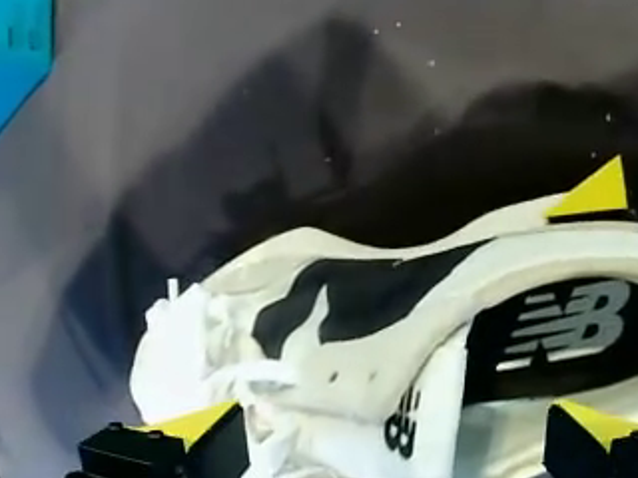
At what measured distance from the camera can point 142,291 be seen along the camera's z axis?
27.1 centimetres

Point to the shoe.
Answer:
(365, 399)

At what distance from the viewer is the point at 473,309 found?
0.362 feet

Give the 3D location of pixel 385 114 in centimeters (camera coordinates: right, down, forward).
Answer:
(3.1, -6.1, 19.8)

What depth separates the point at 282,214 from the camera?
22.4cm

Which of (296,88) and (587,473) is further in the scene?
(296,88)

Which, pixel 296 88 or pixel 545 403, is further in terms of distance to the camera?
pixel 296 88

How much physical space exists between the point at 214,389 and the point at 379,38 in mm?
178

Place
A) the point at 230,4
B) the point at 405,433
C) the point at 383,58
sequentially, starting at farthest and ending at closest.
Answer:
1. the point at 230,4
2. the point at 383,58
3. the point at 405,433

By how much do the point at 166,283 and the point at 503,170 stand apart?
0.21 meters

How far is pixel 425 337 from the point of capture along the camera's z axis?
0.11 meters

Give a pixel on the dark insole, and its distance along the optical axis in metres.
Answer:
(563, 339), 0.144 metres

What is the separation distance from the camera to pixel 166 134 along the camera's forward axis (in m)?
0.24

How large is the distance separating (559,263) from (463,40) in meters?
0.12

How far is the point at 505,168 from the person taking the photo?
7.12 inches

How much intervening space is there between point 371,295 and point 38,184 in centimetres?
31.4

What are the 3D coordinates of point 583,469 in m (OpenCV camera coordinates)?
(0.058, 0.054, 0.072)

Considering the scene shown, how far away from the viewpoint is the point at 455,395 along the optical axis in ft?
0.32

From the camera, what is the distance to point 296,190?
21.9 cm
